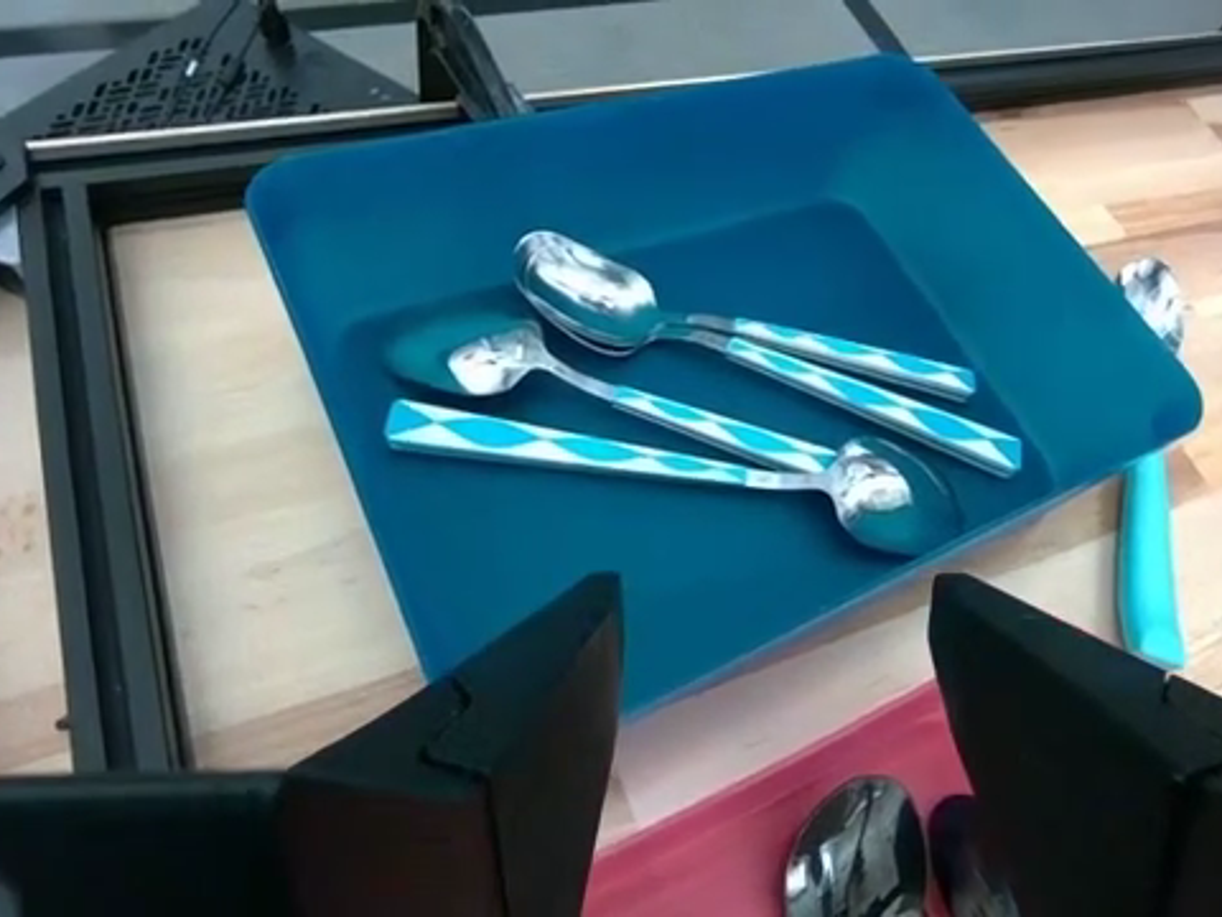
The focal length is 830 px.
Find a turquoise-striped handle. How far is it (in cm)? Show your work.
Pixel: (986, 447)
Endpoints: (723, 350), (1018, 461)
Size in the image = sqrt((1018 - 723)^2 + (461 - 350)^2) = 315 px
Real size ≈ 11.9 cm
Distance = focal length * real size / size in the image = 830 * 11.9 / 315 = 31.4 cm
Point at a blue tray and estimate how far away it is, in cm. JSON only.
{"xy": [815, 205], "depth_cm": 36.8}
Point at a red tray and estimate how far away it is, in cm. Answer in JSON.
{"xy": [698, 867], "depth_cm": 23.3}
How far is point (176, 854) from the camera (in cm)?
3.5
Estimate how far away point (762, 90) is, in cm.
30.7
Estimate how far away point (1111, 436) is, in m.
0.301
